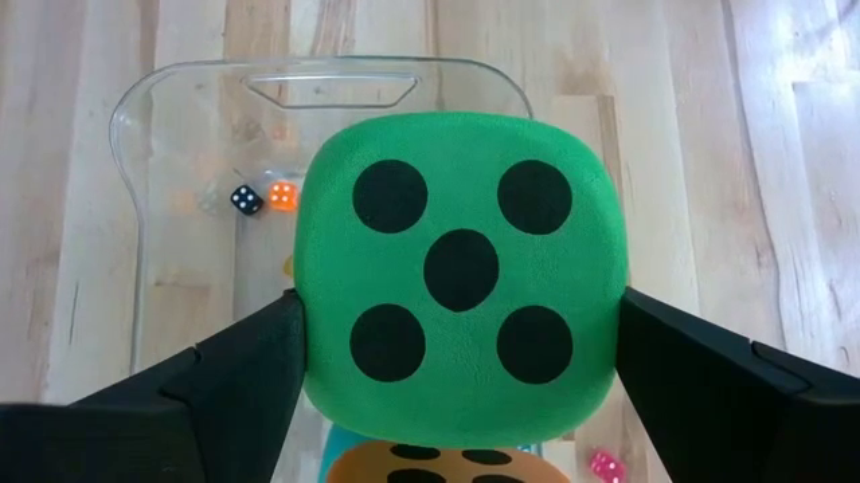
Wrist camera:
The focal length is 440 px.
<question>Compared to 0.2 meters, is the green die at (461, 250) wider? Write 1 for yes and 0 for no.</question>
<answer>0</answer>
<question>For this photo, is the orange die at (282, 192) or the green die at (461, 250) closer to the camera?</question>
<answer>The green die.</answer>
